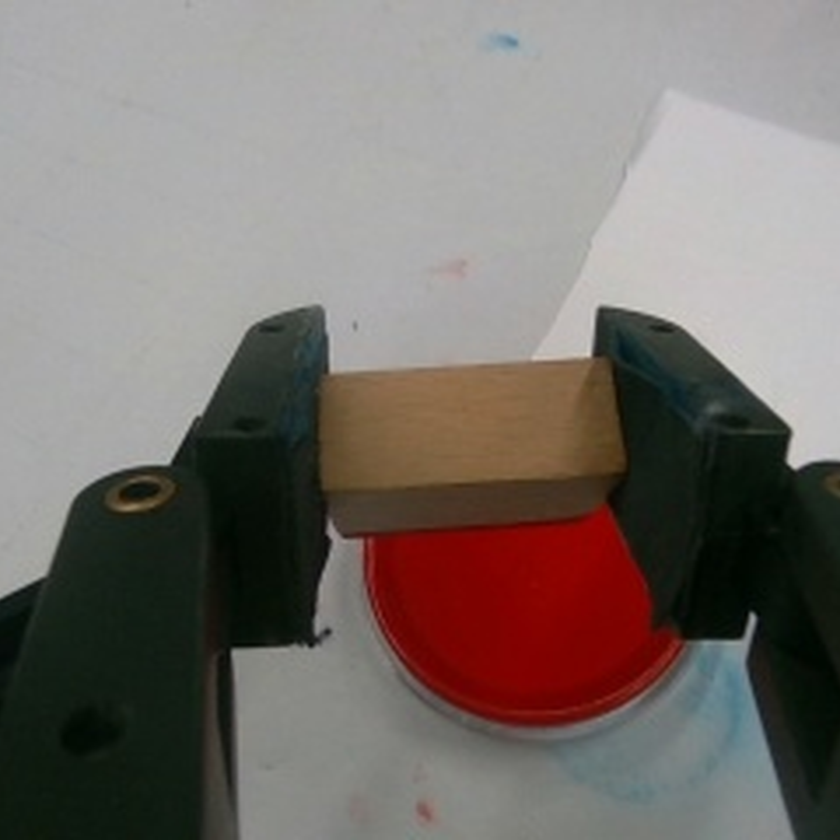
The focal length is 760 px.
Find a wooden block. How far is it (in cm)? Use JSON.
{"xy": [477, 446], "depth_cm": 8.5}
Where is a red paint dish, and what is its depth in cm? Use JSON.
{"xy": [509, 603], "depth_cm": 16.6}
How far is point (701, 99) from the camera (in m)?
0.236
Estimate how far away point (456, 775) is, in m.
0.165
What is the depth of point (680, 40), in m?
0.248
